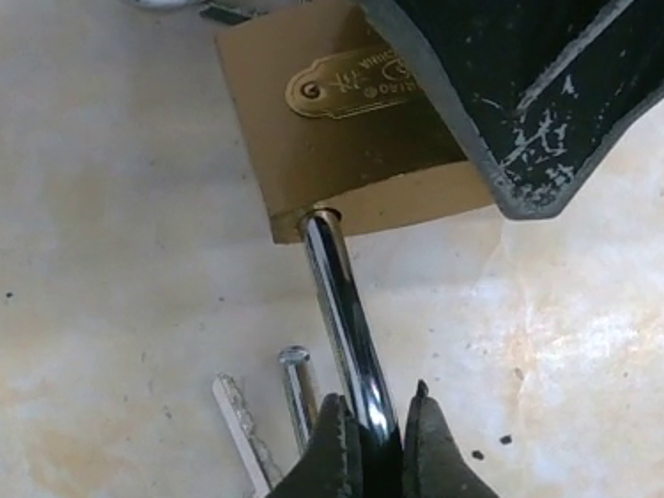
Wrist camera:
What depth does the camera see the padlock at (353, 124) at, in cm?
14.5 cm
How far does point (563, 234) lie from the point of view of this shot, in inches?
7.1 in
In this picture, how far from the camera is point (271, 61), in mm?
156 mm
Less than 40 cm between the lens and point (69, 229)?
yes
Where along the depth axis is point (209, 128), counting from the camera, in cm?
19.0 cm
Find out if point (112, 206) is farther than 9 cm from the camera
yes
